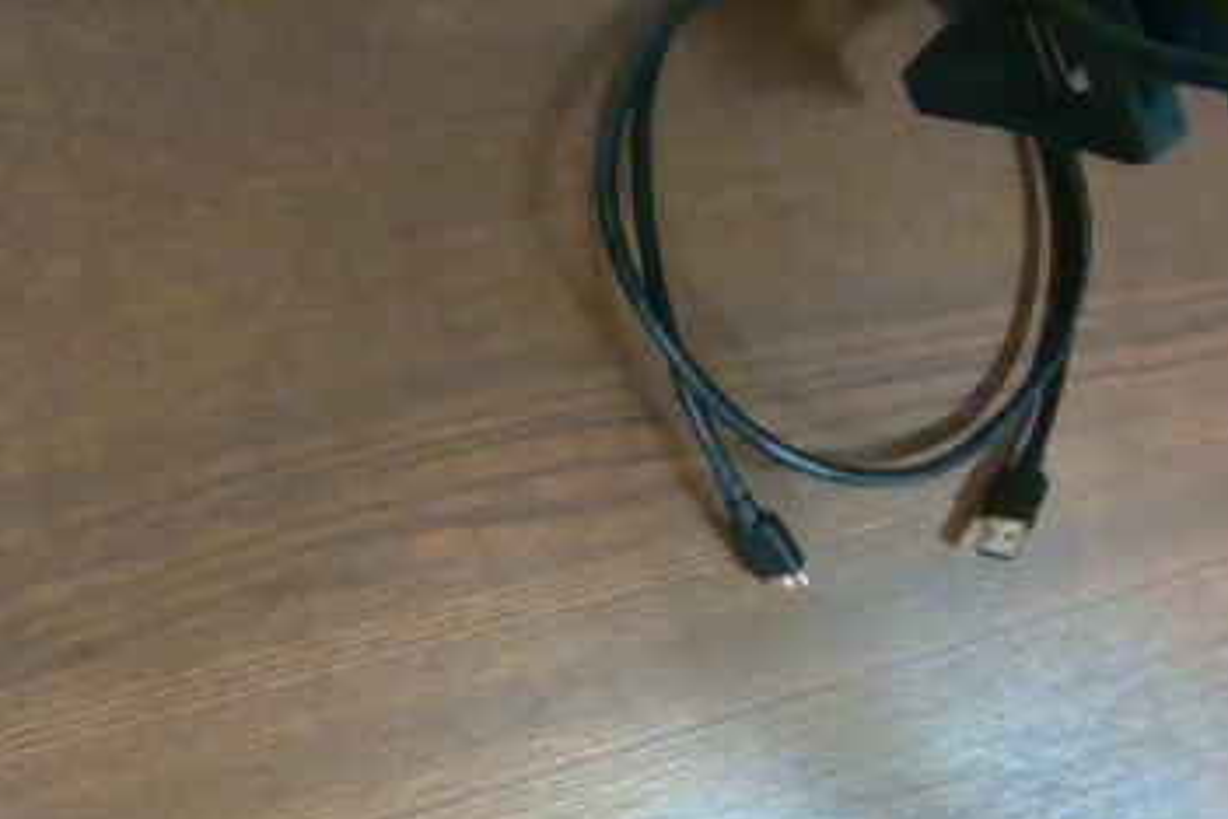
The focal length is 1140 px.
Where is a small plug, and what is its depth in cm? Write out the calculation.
Location: (1016, 491)
Edge pixels: (991, 559), (1024, 470)
Size in pixels = sqrt((1024 - 991)**2 + (559 - 470)**2) = 95 px
True size ~ 3.1 cm
Distance = focal length * true size / size in pixels = 1140 * 3.1 / 95 = 37.2 cm
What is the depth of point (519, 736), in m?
0.315
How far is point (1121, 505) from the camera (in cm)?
38.6
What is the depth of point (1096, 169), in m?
0.385
